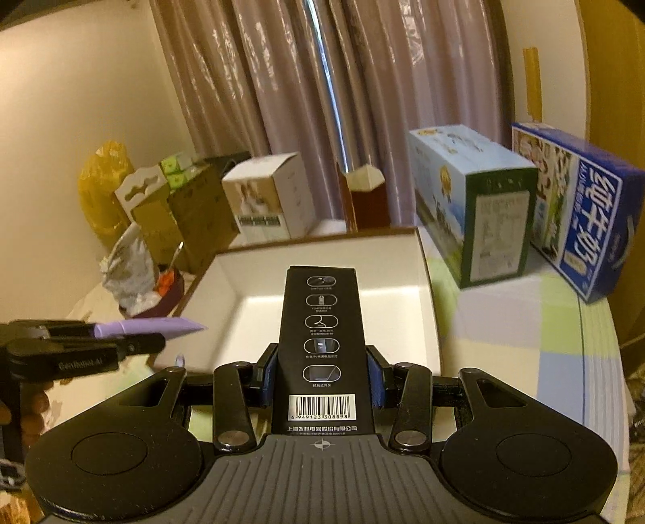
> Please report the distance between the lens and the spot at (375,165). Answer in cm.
Approximately 140.2cm
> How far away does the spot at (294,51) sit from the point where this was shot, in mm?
Approximately 1121mm
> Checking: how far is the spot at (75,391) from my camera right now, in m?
Approximately 0.763m
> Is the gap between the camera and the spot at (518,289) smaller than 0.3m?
No
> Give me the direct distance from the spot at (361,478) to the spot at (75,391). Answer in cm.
Approximately 120.9cm
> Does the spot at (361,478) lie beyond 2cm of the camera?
Yes
